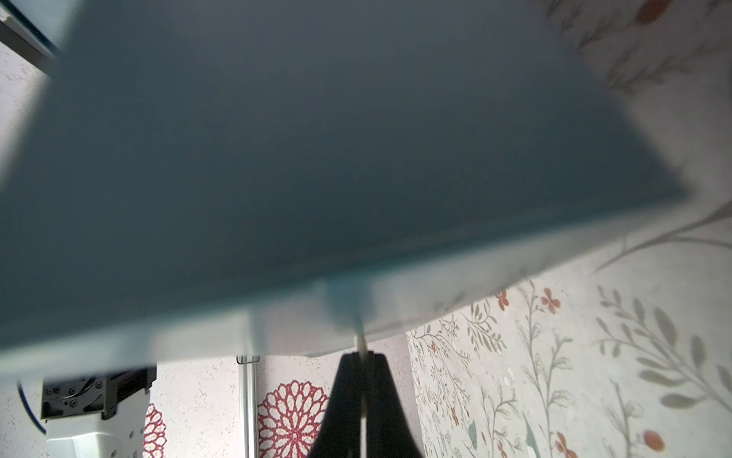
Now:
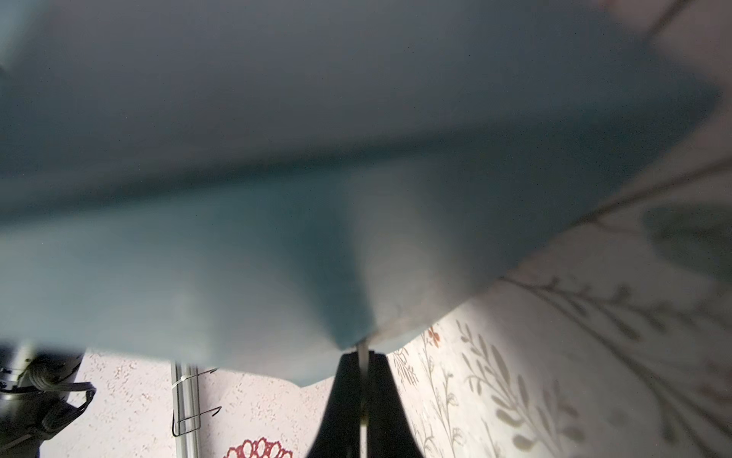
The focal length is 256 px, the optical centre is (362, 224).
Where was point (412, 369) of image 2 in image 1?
[499, 336]
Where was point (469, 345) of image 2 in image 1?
[612, 308]
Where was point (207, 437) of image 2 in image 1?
[263, 371]
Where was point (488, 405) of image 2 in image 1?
[627, 366]
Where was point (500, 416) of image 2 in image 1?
[646, 376]
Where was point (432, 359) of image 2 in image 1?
[540, 325]
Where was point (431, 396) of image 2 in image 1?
[525, 362]
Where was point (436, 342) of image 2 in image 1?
[552, 309]
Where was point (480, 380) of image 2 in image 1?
[622, 343]
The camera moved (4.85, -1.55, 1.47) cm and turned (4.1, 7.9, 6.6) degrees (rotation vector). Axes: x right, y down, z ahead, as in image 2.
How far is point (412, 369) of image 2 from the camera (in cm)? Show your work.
Match in image 1: (499, 336)
Lens distortion: small, but non-square pixels can throw off triangulation
Depth ≈ 18.3 cm
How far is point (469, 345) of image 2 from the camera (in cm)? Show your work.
Match in image 1: (612, 308)
Lens distortion: small, but non-square pixels can throw off triangulation
Depth ≈ 10.1 cm
